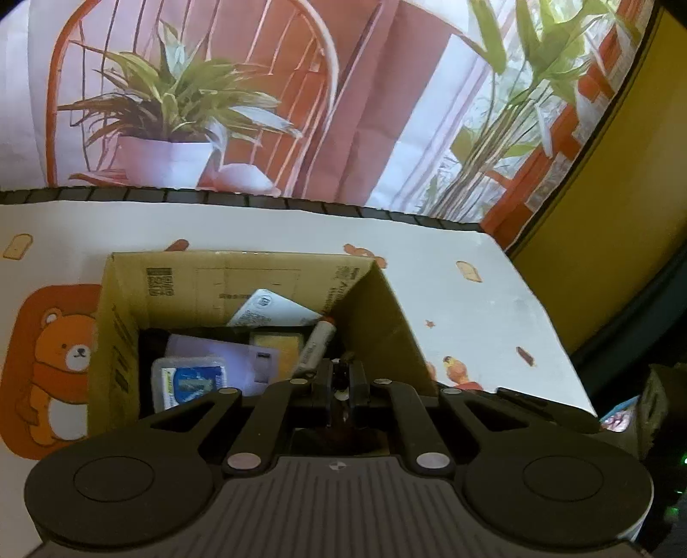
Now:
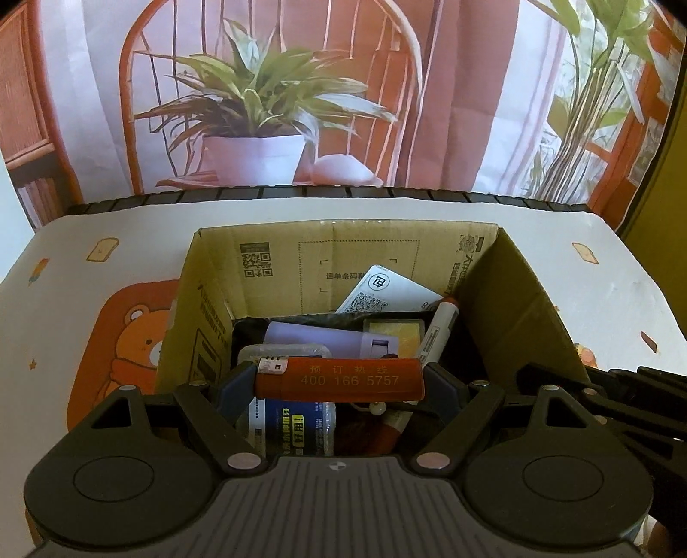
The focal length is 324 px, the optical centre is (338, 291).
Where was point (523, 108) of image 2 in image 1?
[428, 135]
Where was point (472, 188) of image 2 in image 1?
[366, 202]
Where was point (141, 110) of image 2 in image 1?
[65, 101]
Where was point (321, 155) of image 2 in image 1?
[226, 163]
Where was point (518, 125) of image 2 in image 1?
[419, 150]
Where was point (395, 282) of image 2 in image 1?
[277, 302]
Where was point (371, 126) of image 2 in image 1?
[277, 140]
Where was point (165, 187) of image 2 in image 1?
[78, 181]
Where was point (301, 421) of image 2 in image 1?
hidden
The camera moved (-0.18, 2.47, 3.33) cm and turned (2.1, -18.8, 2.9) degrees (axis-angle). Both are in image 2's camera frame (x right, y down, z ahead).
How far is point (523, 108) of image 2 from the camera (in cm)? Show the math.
In image 1: (428, 135)
Lens distortion: too large to triangulate
Estimated depth ≈ 33.8 cm
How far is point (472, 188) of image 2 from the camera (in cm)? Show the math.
In image 1: (366, 202)
Lens distortion: too large to triangulate
Estimated depth ≈ 44.6 cm
